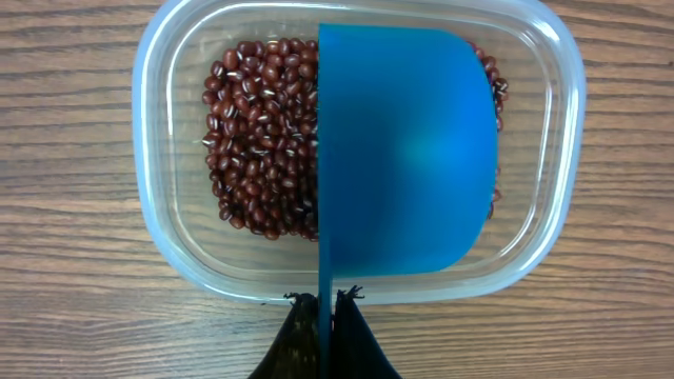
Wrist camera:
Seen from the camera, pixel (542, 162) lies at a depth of 205 millimetres.
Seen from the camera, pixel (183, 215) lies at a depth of 189 millimetres.
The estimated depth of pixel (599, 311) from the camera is 232 millimetres.
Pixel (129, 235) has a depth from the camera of 188 millimetres.
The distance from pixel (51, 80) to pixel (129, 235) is 87 millimetres.
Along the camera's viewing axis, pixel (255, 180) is 153 millimetres out.
